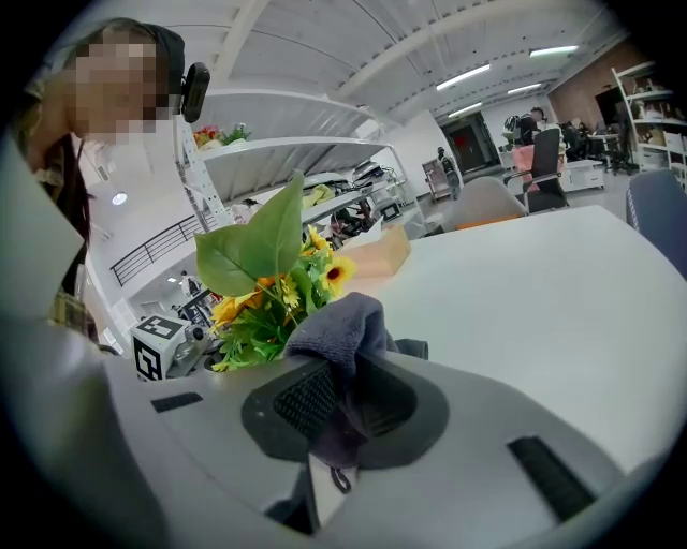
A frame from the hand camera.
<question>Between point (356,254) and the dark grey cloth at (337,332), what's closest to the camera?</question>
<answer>dark grey cloth at (337,332)</answer>
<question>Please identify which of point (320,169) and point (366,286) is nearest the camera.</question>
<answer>point (366,286)</answer>
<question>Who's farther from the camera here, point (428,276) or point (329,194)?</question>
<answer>point (329,194)</answer>
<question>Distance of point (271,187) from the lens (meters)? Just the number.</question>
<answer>1.20</answer>
